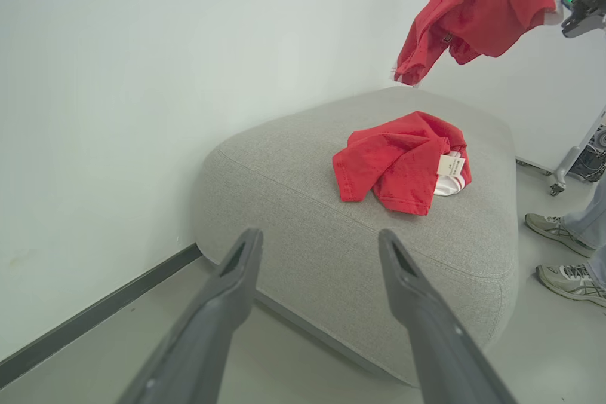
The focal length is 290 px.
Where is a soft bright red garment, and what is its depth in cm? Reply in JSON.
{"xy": [385, 163], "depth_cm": 40.0}
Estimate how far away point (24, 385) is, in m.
0.433
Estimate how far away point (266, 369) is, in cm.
54.7
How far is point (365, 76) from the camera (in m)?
1.017
